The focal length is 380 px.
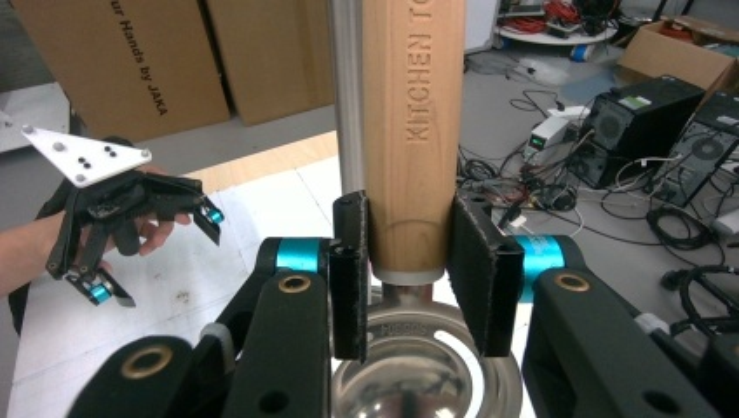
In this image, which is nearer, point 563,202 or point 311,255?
point 311,255

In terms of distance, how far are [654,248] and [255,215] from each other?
140.5 centimetres

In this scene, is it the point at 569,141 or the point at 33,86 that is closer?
the point at 569,141

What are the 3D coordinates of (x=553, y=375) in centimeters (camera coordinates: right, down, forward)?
(3.1, 2.8, 6.4)

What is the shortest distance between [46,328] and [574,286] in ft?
1.805

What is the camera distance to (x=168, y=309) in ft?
1.442

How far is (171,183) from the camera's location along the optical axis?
379 millimetres

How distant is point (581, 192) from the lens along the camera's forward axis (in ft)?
5.052

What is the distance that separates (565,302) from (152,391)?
0.061 meters

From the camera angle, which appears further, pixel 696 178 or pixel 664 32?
pixel 664 32

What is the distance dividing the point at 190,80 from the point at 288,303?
197.4 cm

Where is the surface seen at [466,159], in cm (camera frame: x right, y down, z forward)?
(44.0, -22.2, 171.4)

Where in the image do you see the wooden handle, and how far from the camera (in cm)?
(410, 131), 9.2 cm

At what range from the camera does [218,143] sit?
1.813 m

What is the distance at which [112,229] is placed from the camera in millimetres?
356

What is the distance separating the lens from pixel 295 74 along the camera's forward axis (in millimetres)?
1847

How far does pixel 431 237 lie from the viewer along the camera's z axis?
10.0cm

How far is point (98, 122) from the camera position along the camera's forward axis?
1.680 m
